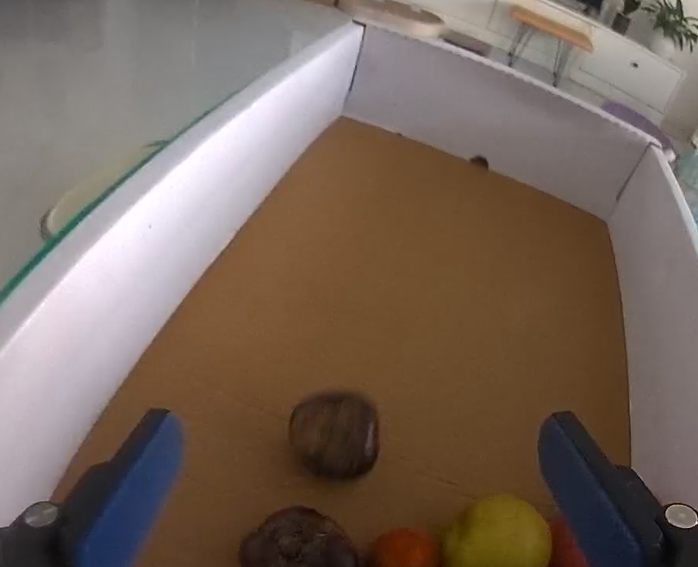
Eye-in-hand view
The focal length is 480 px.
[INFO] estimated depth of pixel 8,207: 111 centimetres.
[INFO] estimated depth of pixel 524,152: 41 centimetres.
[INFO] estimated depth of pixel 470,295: 31 centimetres.
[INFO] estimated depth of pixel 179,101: 157 centimetres.
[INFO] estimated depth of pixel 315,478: 21 centimetres.
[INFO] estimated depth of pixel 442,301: 30 centimetres.
